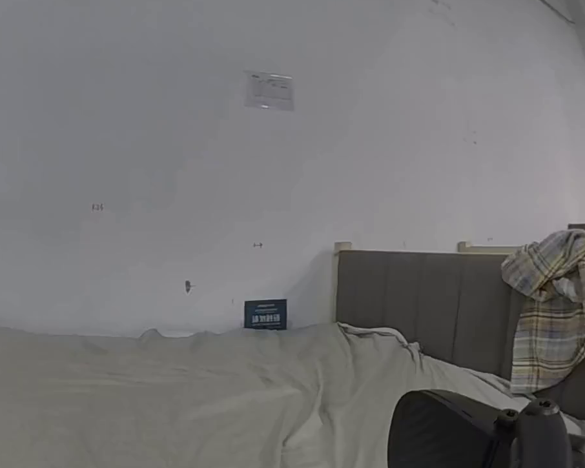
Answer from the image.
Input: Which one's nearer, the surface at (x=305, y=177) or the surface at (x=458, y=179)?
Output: surface at (x=305, y=177)
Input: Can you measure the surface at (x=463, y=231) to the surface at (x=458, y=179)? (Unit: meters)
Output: 0.28
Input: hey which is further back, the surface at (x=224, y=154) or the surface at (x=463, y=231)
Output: surface at (x=463, y=231)
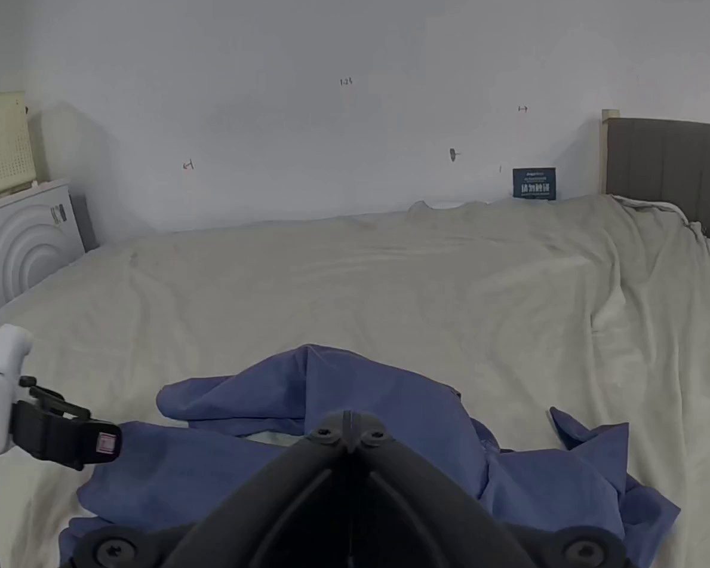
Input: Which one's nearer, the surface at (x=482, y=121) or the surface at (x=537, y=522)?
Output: surface at (x=537, y=522)
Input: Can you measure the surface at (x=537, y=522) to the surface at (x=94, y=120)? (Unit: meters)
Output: 1.78
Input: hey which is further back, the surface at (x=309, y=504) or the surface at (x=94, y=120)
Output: surface at (x=94, y=120)
